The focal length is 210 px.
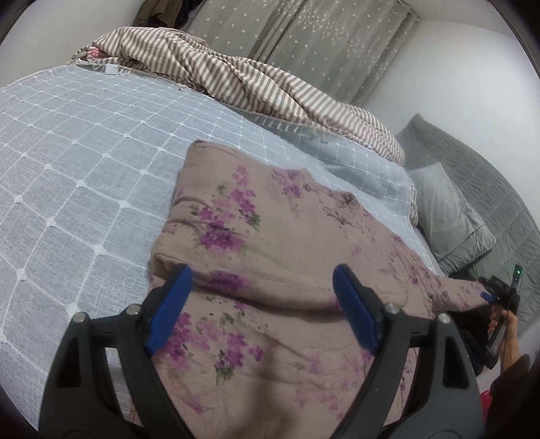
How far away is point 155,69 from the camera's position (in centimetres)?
52.8

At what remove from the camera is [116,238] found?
17.2 cm

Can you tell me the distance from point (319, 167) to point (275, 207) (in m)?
0.48

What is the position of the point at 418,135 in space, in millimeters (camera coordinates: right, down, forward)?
(1231, -611, 1211)

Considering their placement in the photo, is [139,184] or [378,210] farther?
[378,210]

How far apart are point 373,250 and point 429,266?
48.0cm

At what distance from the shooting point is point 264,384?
0.12m

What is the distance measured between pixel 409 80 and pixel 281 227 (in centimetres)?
236.5

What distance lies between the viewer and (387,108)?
1.67 meters

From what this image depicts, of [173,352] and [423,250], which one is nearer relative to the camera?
[173,352]

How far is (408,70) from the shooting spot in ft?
4.62

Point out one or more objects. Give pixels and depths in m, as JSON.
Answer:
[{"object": "striped blanket", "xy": [219, 73], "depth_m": 0.593}, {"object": "light blue checked cover", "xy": [84, 175], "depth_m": 0.191}]

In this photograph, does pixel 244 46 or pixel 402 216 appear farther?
pixel 244 46

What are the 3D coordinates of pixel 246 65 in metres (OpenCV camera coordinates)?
(-0.056, -0.536, 0.617)

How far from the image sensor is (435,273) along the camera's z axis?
0.58 metres

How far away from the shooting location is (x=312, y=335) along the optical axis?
0.17 m

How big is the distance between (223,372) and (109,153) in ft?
1.02

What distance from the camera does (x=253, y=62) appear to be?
2.105 ft
